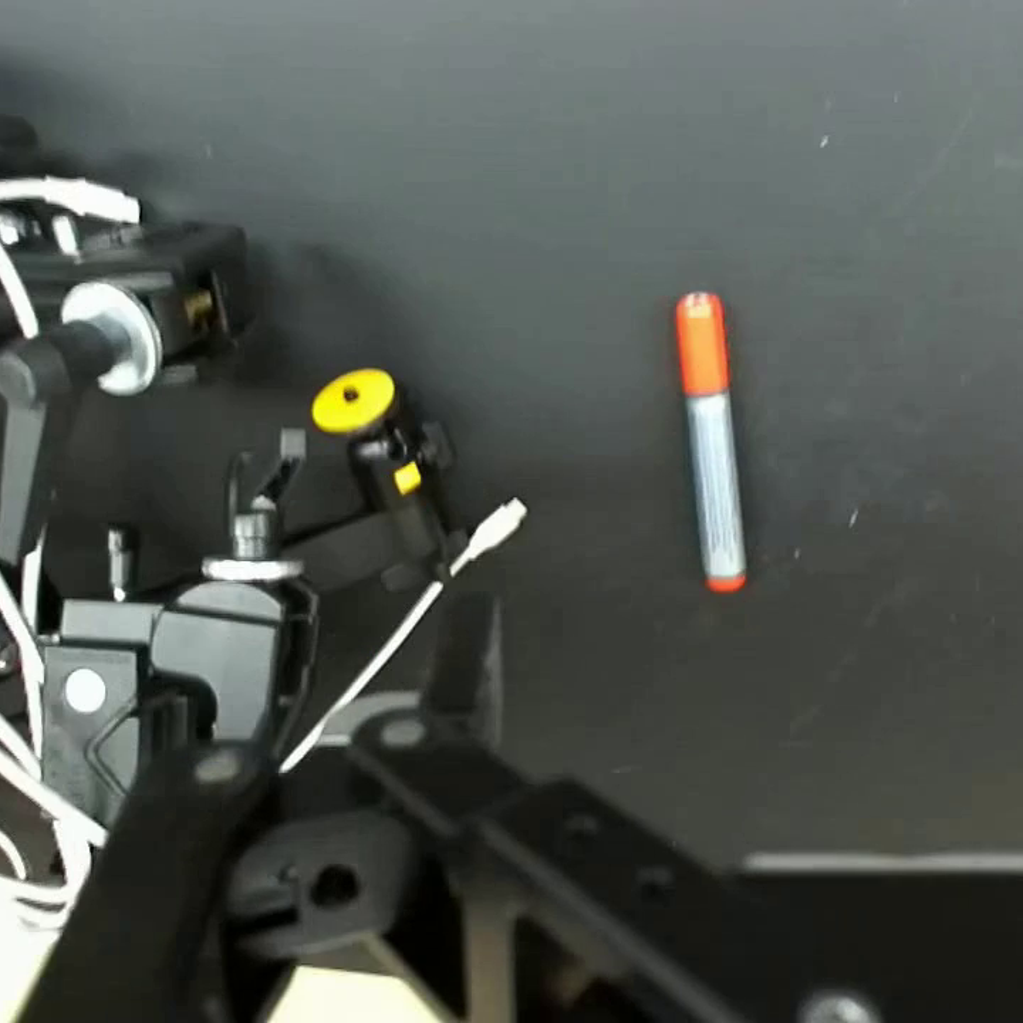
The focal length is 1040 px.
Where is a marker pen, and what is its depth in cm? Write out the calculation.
Pixel: (713, 442)
Edge pixels: (697, 292), (726, 592)
Span in the image = √((726 - 697)² + (592 - 292)²) = 301 px
Real span ≈ 13.1 cm
Distance from the camera = focal length × real span / span in the image = 1040 × 13.1 / 301 = 45.3 cm
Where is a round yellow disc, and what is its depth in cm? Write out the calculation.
Pixel: (364, 408)
Edge pixels: (311, 418), (395, 390)
Span in the image = √((395 - 311)² + (418 - 390)²) = 89 px
Real span ≈ 3.4 cm
Distance from the camera = focal length × real span / span in the image = 1040 × 3.4 / 89 = 39.7 cm
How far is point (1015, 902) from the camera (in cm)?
9.2
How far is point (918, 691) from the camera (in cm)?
48.9
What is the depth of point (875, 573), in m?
0.46
